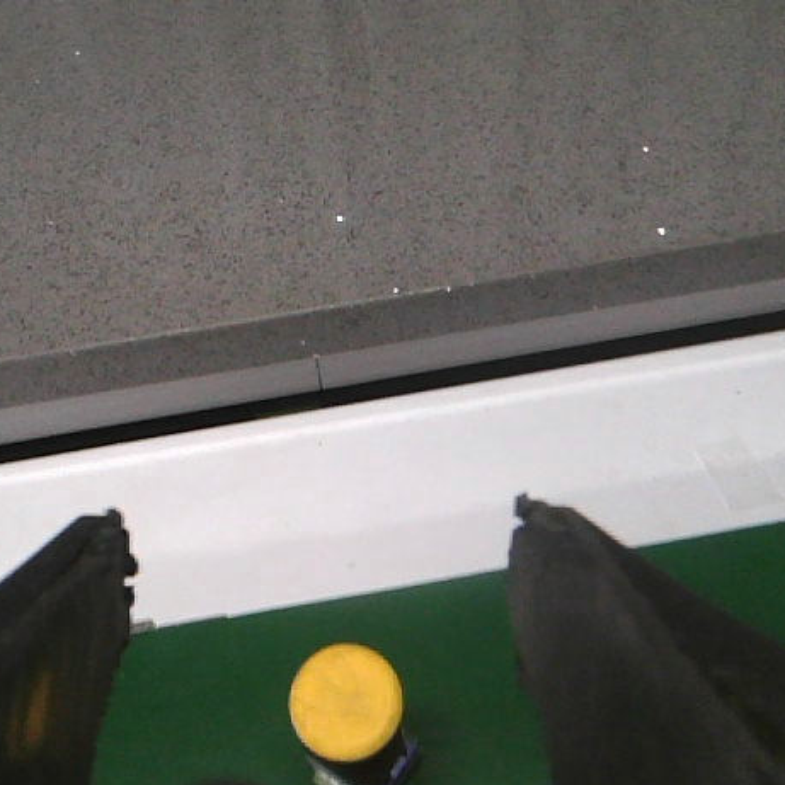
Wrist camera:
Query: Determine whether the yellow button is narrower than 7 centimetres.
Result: yes
